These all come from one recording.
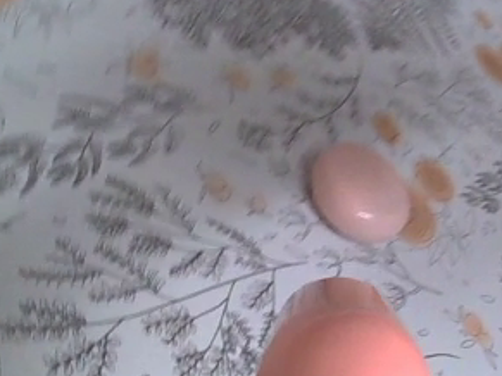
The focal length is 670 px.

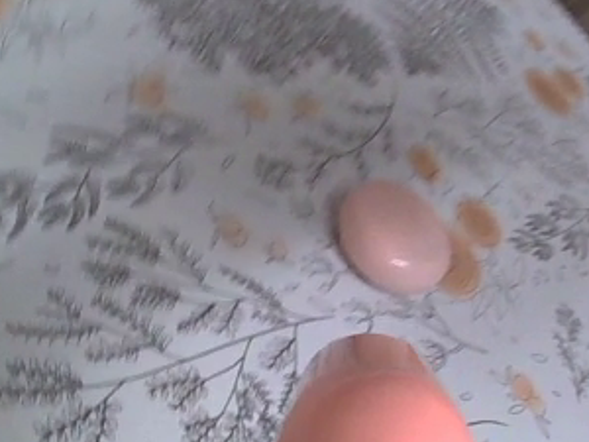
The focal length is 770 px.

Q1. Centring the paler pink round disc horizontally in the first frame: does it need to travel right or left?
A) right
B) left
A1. B) left

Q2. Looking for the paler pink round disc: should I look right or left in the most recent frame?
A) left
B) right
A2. B) right

